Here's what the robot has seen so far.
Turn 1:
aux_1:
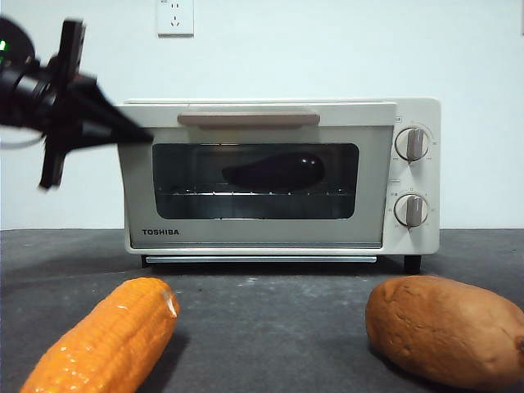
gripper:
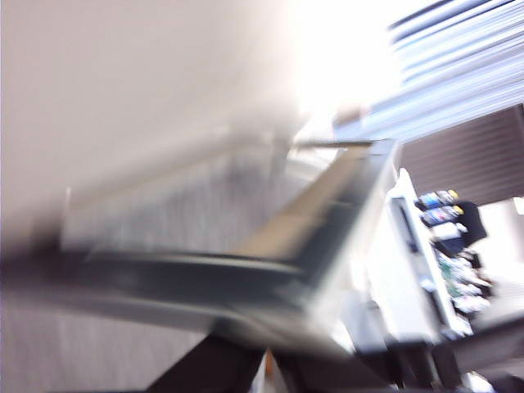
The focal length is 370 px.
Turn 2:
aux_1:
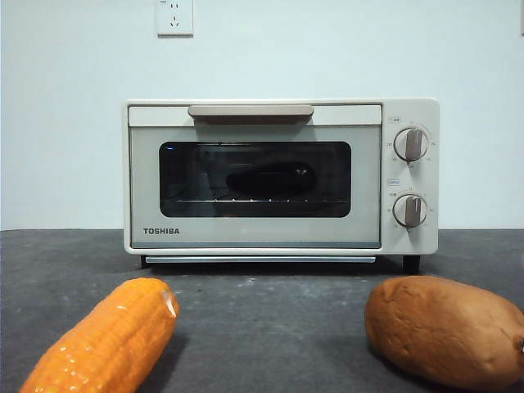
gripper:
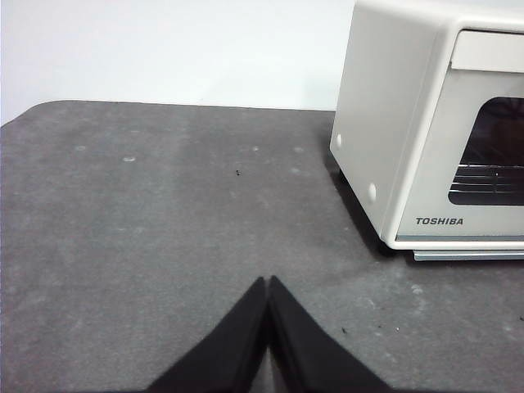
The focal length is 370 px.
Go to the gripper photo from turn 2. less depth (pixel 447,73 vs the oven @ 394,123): pixel 447,73
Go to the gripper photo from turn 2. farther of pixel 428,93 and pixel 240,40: pixel 240,40
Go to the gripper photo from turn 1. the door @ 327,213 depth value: 14cm
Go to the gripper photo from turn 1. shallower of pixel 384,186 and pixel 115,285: pixel 115,285
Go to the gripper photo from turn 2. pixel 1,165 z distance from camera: 46cm
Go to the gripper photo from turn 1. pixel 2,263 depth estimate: 20cm
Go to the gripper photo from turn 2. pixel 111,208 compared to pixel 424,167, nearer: pixel 424,167
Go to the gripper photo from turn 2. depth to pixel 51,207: 38cm
